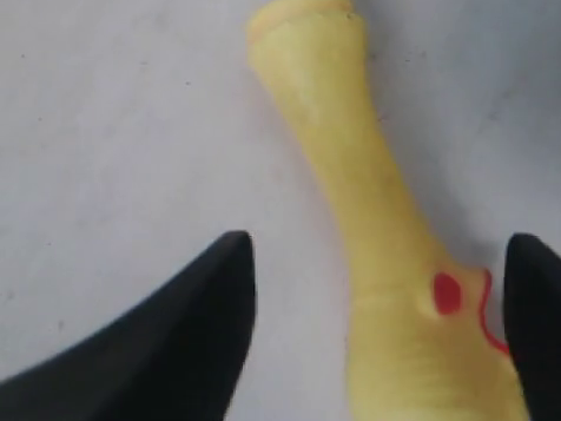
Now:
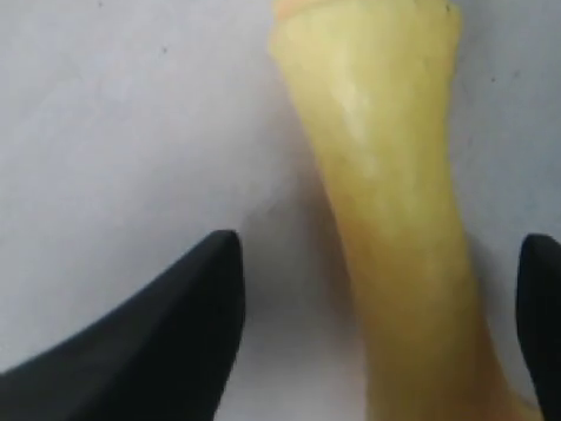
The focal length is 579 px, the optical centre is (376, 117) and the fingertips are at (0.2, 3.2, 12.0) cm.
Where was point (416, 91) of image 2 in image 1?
[337, 67]
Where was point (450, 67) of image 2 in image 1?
[362, 53]
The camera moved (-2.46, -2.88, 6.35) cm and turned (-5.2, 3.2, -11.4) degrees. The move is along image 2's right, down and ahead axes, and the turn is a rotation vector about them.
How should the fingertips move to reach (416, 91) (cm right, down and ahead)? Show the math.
In image 1: (337, 67)
Lens distortion: small
Corrected for the turn = (337, 67) rotated by (5.2, -3.2, 11.4) degrees = (320, 3)
Parallax in x = 320 - 416 = -96 px
Pixels from centre = 320 - 376 = -56 px
Depth = (focal length * move right - pixels from centre * move ahead) / parallax = (579 * (-2.46) - (-56) * 6.35) / (-96) = (-1424.34 - (-355.6)) / (-96) = -1068.74 / (-96) = 11.1 cm
Right of the camera = (x - centre x) * depth / focal length = (416 - 376) * 11.1 / 579 = 0.8 cm
Down from the camera = (y - centre y) * depth / focal length = (91 - 117) * 11.1 / 579 = -0.5 cm
Offset = (right, down, depth) - fingertips = (0.8, -0.5, 11.1) - (0.2, 3.2, 12.0) = (0.6, -3.7, -0.9) cm
Would closing now pinch that exact spot? no
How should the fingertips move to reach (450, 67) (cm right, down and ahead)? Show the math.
In image 1: (362, 53)
Lens distortion: small
Corrected for the turn = (362, 53) rotated by (5.2, -3.2, 11.4) degrees = (348, -6)
Parallax in x = 348 - 450 = -102 px
Pixels from centre = 348 - 376 = -28 px
Depth = (focal length * move right - pixels from centre * move ahead) / parallax = (579 * (-2.46) - (-28) * 6.35) / (-102) = (-1424.34 - (-177.8)) / (-102) = -1246.54 / (-102) = 12.2 cm
Right of the camera = (x - centre x) * depth / focal length = (450 - 376) * 12.2 / 579 = 1.6 cm
Down from the camera = (y - centre y) * depth / focal length = (67 - 117) * 12.2 / 579 = -1.1 cm
Offset = (right, down, depth) - fingertips = (1.6, -1.1, 12.2) - (0.2, 3.2, 12.0) = (1.4, -4.3, 0.2) cm
Would closing now pinch that exact spot? no
